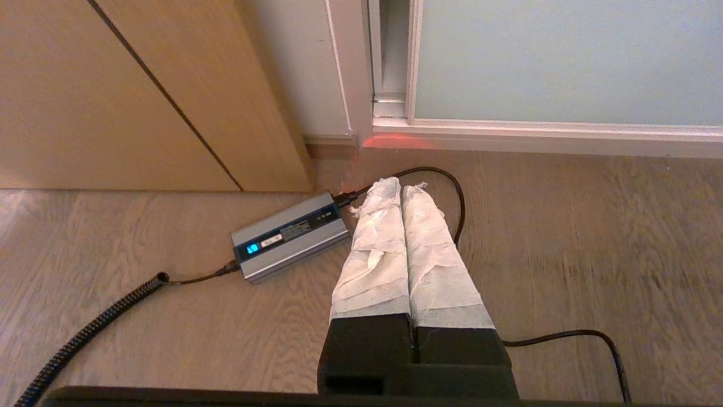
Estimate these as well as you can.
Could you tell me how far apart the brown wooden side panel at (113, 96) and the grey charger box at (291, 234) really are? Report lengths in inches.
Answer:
approx. 14.8 inches
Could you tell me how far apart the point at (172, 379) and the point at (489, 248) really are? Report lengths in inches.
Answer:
approx. 26.3 inches
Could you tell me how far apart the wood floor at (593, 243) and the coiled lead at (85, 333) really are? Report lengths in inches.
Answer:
approx. 41.0 inches
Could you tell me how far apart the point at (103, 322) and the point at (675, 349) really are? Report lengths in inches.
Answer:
approx. 42.9 inches
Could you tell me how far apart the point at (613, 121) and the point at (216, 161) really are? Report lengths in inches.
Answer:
approx. 31.9 inches
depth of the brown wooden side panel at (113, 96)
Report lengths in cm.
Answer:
approx. 55.2 centimeters
